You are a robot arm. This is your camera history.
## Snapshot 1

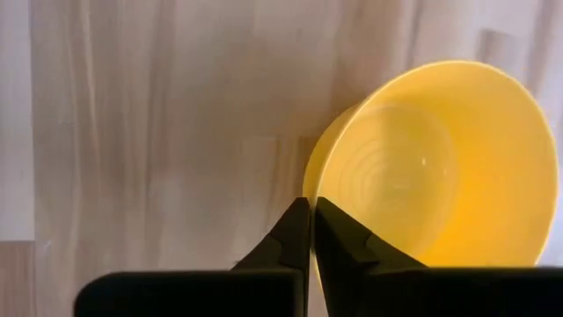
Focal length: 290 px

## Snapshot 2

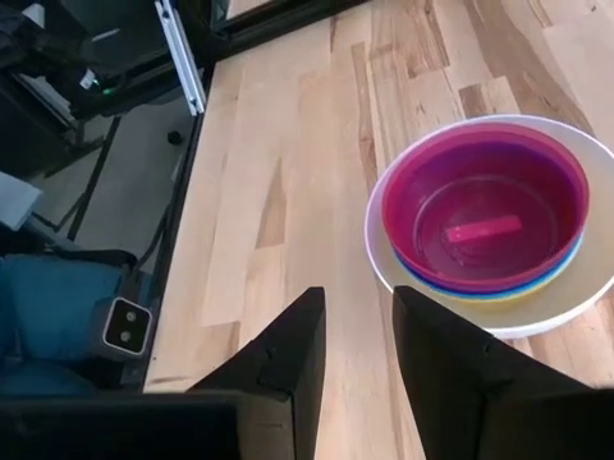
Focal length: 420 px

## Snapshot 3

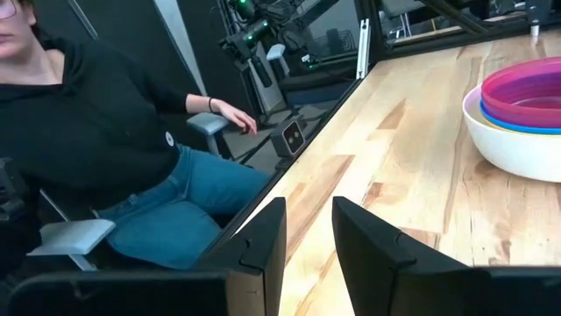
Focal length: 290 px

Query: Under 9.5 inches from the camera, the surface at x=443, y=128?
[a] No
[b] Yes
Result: [a] No
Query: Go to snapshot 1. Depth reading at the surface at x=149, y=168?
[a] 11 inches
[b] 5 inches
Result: [b] 5 inches
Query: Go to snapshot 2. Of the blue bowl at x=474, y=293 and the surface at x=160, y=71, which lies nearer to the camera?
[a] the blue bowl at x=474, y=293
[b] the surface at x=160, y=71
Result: [a] the blue bowl at x=474, y=293
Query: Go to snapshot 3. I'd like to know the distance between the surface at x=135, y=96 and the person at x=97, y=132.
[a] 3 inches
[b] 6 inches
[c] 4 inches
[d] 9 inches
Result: [b] 6 inches
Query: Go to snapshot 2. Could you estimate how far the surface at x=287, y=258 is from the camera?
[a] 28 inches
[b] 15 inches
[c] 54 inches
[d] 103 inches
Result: [b] 15 inches
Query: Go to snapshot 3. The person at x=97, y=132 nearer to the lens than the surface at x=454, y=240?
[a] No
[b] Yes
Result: [a] No
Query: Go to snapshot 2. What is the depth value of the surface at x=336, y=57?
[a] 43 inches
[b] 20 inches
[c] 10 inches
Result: [b] 20 inches
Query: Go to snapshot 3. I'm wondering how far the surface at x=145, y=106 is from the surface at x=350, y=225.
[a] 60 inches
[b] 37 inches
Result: [b] 37 inches
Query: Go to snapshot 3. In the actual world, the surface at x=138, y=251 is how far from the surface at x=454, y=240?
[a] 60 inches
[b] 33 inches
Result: [b] 33 inches
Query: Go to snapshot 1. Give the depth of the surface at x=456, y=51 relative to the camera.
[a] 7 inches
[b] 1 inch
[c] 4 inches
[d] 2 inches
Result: [a] 7 inches
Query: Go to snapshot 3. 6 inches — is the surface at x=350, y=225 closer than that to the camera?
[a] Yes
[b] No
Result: [a] Yes
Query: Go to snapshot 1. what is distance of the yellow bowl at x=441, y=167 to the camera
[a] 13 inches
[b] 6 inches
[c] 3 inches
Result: [b] 6 inches
